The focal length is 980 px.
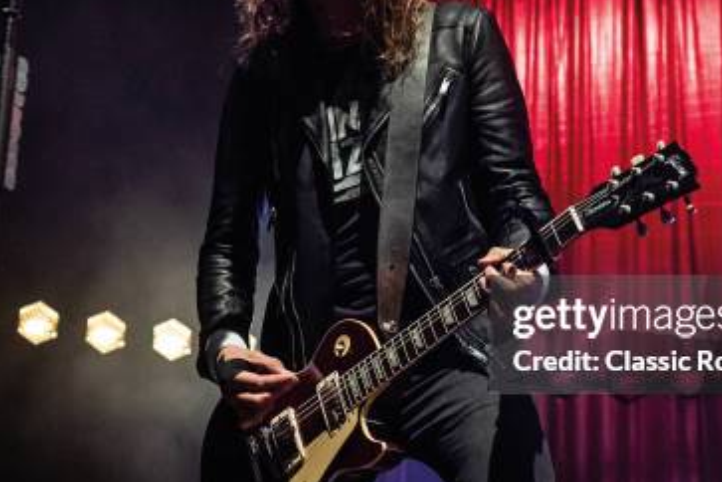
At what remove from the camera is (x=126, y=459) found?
4588 mm

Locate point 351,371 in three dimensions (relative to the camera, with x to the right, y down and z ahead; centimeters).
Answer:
(-2, 28, 211)

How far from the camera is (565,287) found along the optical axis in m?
4.98

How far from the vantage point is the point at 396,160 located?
222cm

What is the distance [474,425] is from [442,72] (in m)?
0.85

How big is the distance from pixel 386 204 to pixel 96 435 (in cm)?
279

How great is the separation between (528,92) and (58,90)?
2514 millimetres

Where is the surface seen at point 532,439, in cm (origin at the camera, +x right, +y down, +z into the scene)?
(33, 38, 191)

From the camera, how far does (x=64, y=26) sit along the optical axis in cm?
463

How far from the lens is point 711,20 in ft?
16.7

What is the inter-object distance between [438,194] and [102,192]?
2902mm

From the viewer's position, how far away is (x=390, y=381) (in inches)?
81.1

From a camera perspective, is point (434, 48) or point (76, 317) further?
point (76, 317)

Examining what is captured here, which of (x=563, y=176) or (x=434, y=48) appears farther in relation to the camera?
(x=563, y=176)

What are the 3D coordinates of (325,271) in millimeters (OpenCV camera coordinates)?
(-82, 70, 2261)

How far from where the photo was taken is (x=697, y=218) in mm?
4797

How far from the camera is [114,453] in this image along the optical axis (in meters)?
4.54

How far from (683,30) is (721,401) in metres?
1.95

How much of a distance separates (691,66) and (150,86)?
2810 millimetres

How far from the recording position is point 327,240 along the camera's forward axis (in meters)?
2.29
